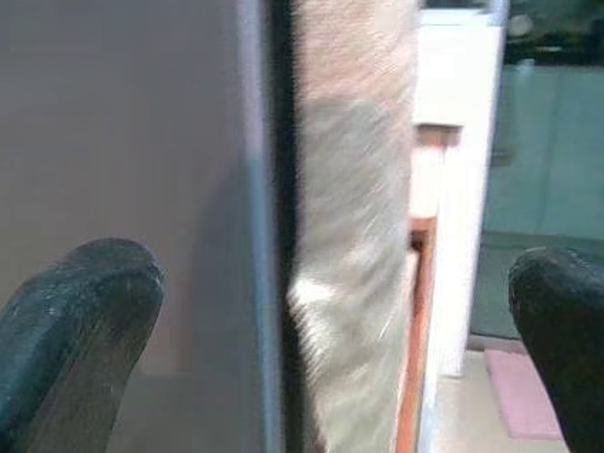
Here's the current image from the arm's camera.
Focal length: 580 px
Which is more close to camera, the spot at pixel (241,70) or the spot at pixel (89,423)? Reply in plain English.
The spot at pixel (89,423) is in front.

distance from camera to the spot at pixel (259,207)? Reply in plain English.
Roughly 9.0 inches from the viewpoint.

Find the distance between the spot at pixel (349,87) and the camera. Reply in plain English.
Around 8.8 inches.

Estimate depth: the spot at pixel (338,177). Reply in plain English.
The spot at pixel (338,177) sits about 9.2 inches away.

